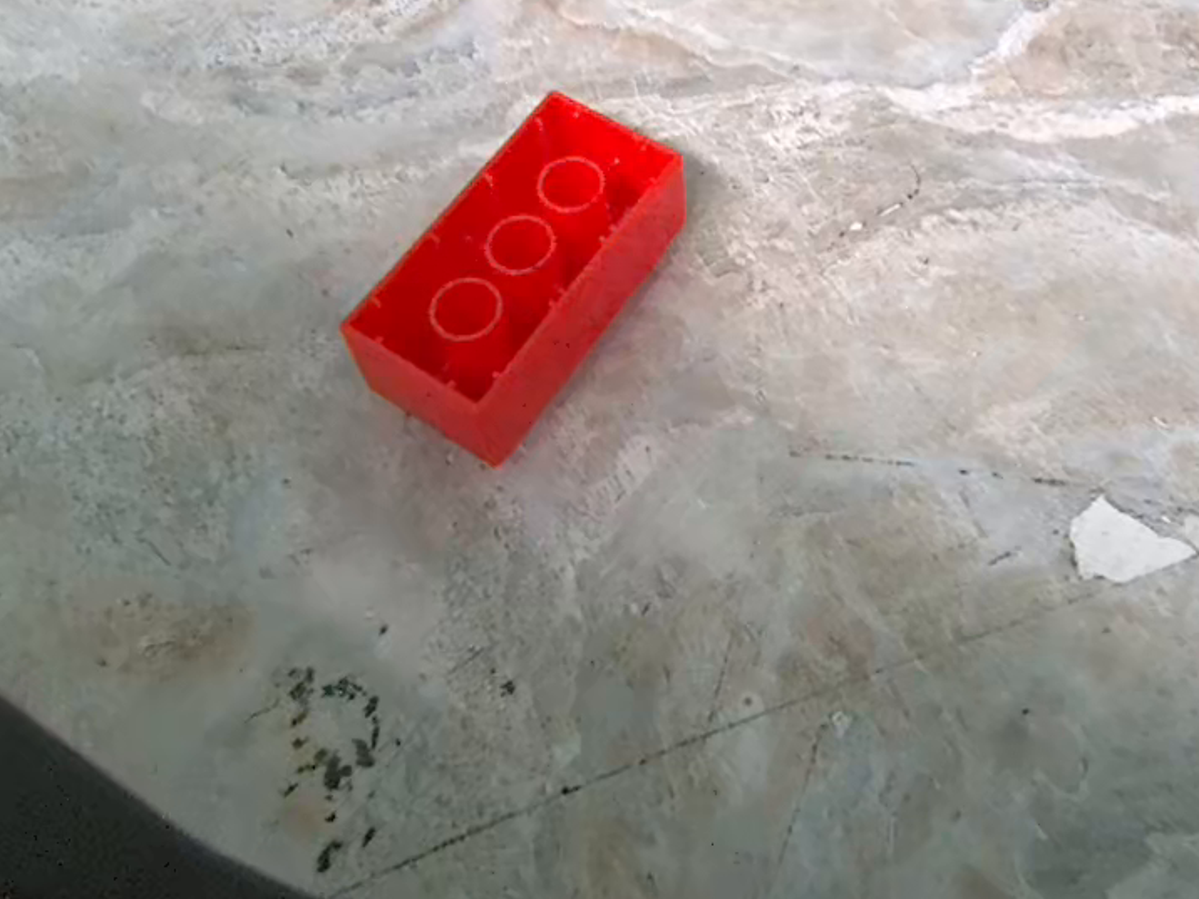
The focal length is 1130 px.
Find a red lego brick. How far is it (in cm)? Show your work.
Pixel: (531, 261)
Edge pixels: (410, 411), (627, 129)
Size in pixels = sqrt((627 - 410)^2 + (411 - 129)^2) = 356 px
True size ≈ 6.6 cm
Distance = focal length * true size / size in pixels = 1130 * 6.6 / 356 = 20.9 cm
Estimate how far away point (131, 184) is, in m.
0.237
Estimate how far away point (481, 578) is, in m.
0.191
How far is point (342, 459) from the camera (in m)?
0.203
